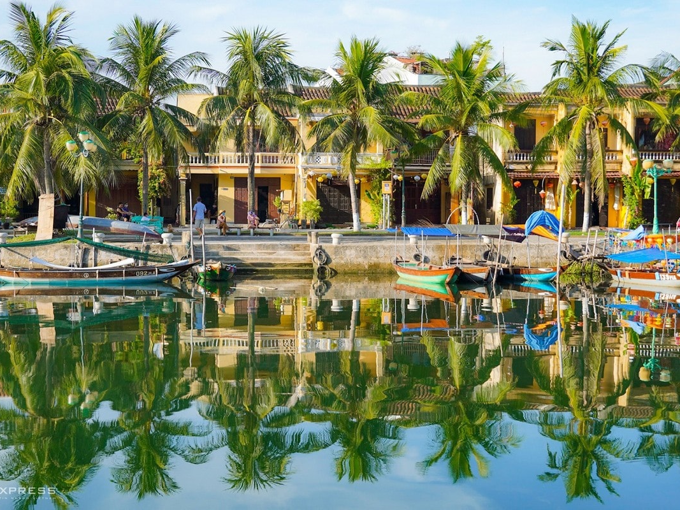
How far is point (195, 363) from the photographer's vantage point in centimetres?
1379

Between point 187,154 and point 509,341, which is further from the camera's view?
point 187,154

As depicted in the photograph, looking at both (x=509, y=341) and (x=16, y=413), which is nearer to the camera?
(x=16, y=413)

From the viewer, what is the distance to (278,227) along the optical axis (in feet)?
119

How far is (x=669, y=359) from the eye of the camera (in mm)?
14124

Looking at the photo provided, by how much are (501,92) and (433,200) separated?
931 cm

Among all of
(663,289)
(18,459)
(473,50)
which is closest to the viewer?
(18,459)

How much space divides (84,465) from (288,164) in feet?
98.4

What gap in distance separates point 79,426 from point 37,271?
1525 centimetres

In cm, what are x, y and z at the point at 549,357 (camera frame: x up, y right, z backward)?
(-178, 361, -1432)

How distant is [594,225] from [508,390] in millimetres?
29214

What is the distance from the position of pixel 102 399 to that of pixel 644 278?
18.3 meters

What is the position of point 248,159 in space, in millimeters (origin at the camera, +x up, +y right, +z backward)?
(4198, -3990, -36156)

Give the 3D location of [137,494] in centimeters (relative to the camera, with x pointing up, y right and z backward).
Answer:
(-237, -200, -818)

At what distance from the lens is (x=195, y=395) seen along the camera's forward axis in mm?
11609

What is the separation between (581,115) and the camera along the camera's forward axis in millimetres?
30652

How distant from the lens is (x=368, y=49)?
30322 millimetres

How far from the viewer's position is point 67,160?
27552mm

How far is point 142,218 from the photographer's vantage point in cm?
3010

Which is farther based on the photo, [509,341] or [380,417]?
[509,341]

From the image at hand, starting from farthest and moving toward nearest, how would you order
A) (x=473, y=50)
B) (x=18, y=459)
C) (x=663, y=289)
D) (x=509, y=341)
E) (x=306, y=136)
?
1. (x=306, y=136)
2. (x=473, y=50)
3. (x=663, y=289)
4. (x=509, y=341)
5. (x=18, y=459)

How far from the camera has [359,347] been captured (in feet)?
50.5

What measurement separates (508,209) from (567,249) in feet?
20.7
